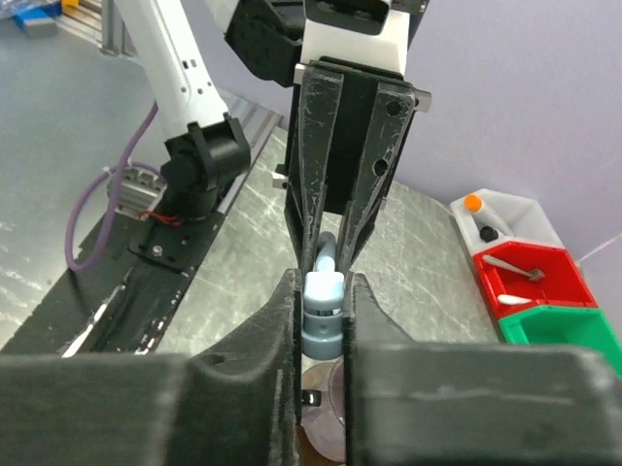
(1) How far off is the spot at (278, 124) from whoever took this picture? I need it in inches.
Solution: 31.0in.
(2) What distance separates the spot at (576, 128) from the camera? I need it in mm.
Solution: The depth is 676mm.
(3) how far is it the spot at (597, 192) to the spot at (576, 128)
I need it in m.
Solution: Estimated: 0.157m.
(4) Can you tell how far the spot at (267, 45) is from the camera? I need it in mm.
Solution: Roughly 330mm.
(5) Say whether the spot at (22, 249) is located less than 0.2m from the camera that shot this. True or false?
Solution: false
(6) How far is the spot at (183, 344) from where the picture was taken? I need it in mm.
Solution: About 475mm from the camera.
